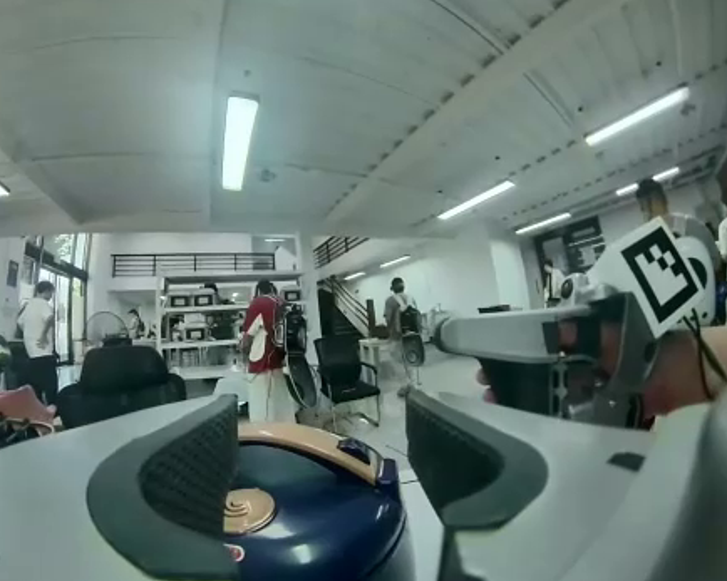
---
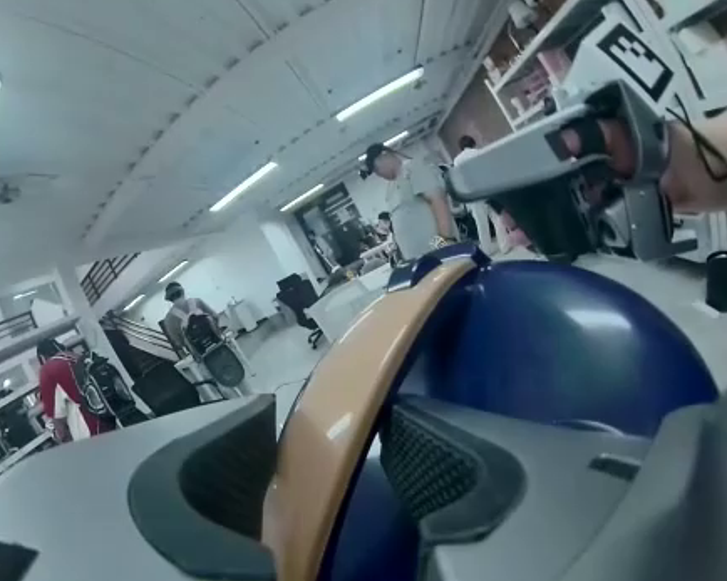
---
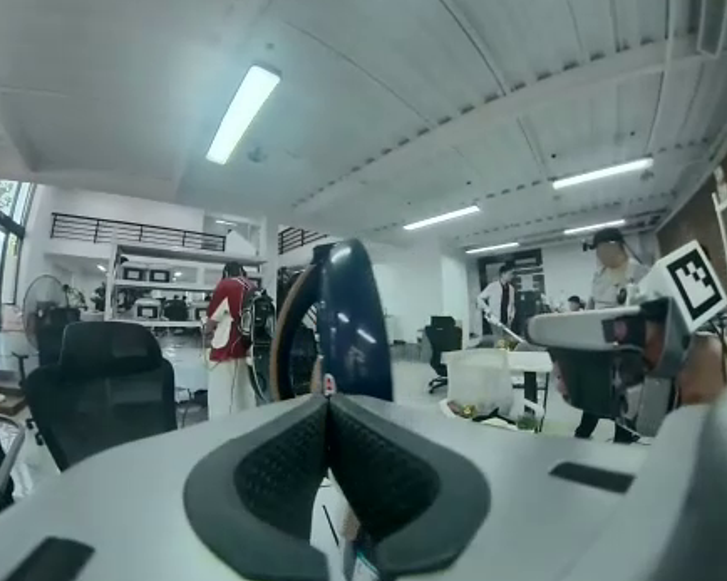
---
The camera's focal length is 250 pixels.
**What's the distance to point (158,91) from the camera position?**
Somewhere near 4 feet.

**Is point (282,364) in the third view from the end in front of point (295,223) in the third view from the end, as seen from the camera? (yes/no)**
Yes.

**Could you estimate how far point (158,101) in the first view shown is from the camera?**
The depth is 4 feet.

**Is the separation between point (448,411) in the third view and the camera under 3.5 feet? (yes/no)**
No.

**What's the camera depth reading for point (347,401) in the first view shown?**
It's 8 feet away.

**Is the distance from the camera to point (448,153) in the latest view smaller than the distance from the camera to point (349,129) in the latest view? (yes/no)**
No.

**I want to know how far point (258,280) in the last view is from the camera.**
Close to 11 feet.

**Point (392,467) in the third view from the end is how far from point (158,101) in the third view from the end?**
Just about 8 feet.

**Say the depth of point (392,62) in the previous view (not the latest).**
About 8 feet.

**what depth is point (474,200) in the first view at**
10 feet.

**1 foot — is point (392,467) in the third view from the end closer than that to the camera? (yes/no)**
Yes.

